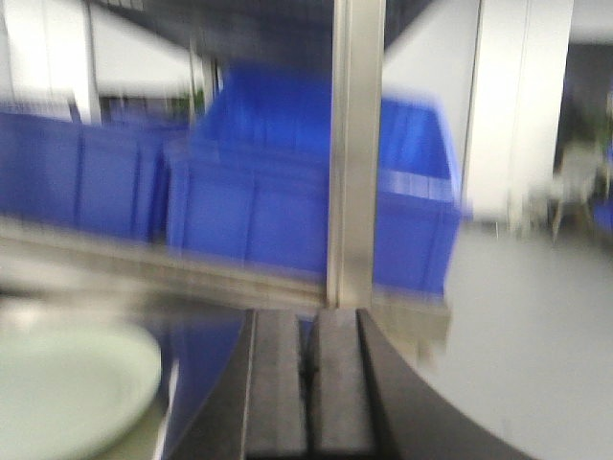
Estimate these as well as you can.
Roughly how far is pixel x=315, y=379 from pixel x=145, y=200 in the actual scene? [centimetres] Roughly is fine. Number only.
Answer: 76
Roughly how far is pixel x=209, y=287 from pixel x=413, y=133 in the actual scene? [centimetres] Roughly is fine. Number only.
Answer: 54
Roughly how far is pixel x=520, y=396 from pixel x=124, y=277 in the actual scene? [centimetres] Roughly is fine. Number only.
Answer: 180
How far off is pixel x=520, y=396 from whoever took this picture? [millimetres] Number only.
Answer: 1940
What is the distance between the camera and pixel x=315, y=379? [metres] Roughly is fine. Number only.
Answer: 0.09
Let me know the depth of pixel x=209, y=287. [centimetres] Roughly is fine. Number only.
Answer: 71
